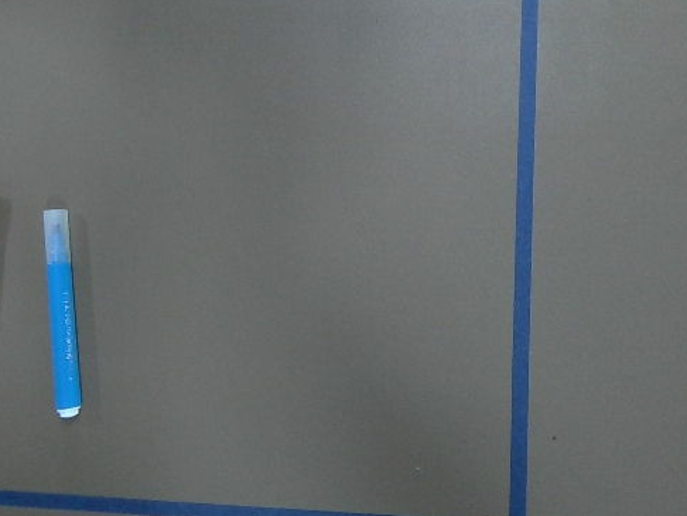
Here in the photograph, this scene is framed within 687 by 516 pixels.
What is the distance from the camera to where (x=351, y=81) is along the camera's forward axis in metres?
0.415

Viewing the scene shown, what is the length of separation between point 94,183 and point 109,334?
0.329 feet

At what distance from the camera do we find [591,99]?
1.336 feet

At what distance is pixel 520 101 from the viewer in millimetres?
409

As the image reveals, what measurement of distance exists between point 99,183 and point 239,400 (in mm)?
170

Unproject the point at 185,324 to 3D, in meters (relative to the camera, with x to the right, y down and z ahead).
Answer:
(-0.102, 0.043, 0.421)

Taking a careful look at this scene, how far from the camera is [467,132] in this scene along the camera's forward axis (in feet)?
1.349

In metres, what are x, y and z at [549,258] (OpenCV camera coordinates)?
(0.127, 0.000, 0.408)

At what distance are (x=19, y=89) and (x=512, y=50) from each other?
32.6 cm

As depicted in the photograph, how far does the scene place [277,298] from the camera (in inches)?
16.44

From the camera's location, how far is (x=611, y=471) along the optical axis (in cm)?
40.6

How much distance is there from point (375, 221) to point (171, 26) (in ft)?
0.613

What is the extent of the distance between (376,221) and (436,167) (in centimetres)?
5.0

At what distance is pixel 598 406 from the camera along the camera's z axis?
40.6cm

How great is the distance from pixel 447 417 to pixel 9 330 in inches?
11.46

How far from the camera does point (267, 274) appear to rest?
1.371ft

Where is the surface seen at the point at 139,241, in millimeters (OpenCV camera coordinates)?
(-134, -11, 423)

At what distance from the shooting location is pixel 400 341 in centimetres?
41.3
